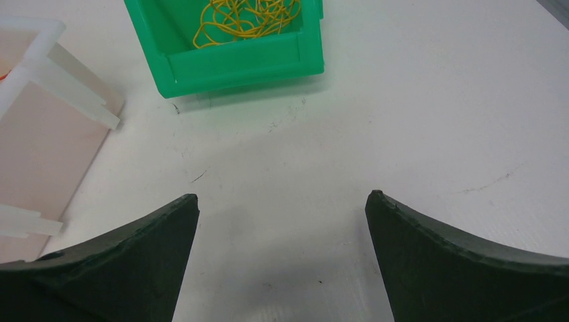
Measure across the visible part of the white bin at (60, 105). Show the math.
Physical span ≈ 13.4 cm
Opposite edges: (62, 23), (62, 212)
Span in pixels = 212 - 23 = 189 px
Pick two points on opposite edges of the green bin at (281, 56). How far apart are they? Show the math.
Physical span ≈ 12.0 cm
Opposite edges: (142, 48), (321, 48)
Span in pixels = 321 - 142 = 179 px
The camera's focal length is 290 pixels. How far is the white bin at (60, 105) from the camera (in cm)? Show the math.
Distance from the camera = focal length · physical span / span in pixels = 290 · 13.4 / 189 = 20.6 cm
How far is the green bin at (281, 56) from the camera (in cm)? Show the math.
Distance from the camera = focal length · physical span / span in pixels = 290 · 12.0 / 179 = 19.4 cm
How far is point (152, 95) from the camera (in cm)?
25.3
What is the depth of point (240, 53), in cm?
19.5
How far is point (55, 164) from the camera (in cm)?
20.3
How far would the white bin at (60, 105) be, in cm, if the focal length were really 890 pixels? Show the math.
Distance from the camera = focal length · physical span / span in pixels = 890 · 13.4 / 189 = 63.1 cm
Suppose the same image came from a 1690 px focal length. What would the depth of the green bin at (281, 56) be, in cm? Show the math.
Distance from the camera = focal length · physical span / span in pixels = 1690 · 12.0 / 179 = 113.3 cm
